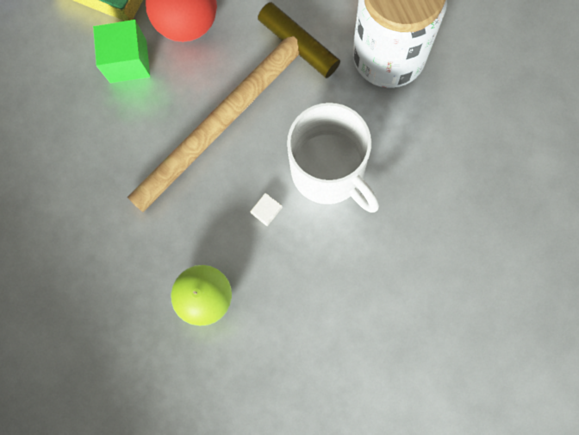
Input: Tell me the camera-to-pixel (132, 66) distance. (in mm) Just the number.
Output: 720
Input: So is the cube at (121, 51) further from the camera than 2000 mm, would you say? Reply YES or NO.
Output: NO
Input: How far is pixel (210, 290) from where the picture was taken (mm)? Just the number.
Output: 644
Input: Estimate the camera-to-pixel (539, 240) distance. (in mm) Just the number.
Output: 695
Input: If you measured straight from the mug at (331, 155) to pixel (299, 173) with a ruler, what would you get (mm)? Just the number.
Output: 100
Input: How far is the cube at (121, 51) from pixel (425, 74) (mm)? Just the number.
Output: 352
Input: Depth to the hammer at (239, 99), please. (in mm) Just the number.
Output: 717
